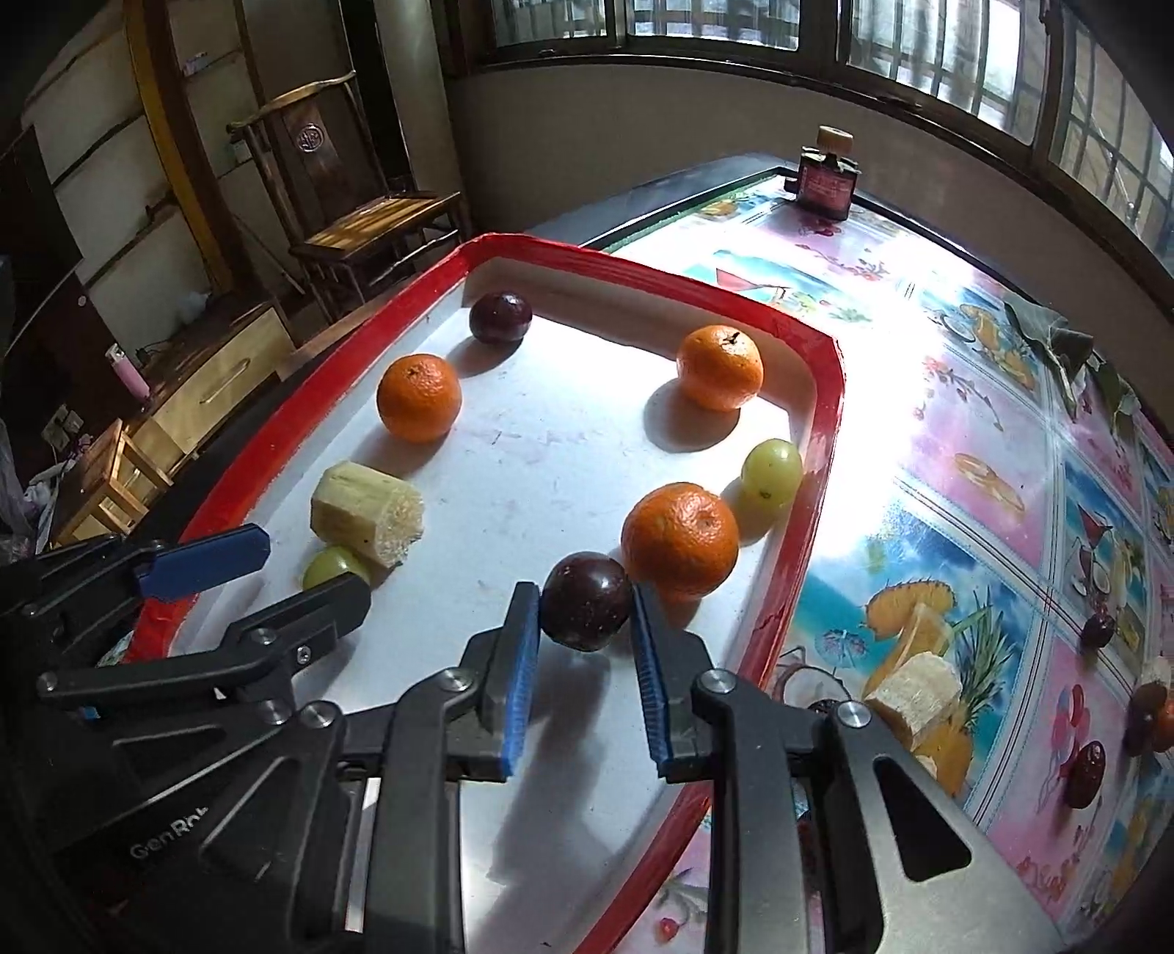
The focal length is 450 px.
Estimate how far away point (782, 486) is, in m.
0.151
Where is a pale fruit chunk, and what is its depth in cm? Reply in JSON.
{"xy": [368, 511], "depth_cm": 13.8}
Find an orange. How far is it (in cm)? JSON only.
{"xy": [679, 538], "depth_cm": 12.6}
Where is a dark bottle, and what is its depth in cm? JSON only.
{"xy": [829, 173], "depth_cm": 29.6}
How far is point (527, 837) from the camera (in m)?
0.105
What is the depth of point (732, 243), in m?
0.290
